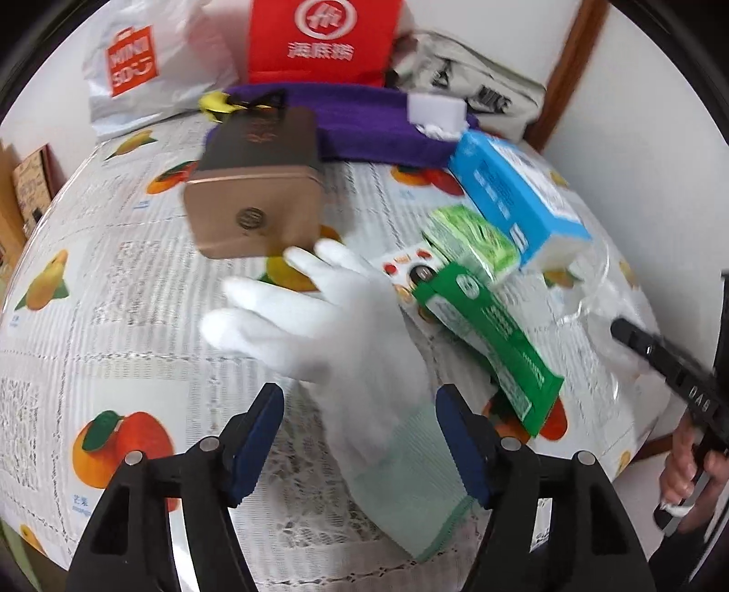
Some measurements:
[INFO] the point at [164, 194] camera distance: 0.189 m
[INFO] dist the point at [500, 112] to the point at [471, 265]: 0.457 m
[INFO] the point at [390, 543] z distance from camera: 0.102 m
[INFO] larger camera distance the point at [315, 419] or the point at [471, 265]: The point at [471, 265]
[INFO] Euclidean distance the point at [350, 284] to the point at [356, 292]: 0.006 m
[INFO] nearer the camera, the point at [356, 292] or the point at [500, 112]: The point at [356, 292]
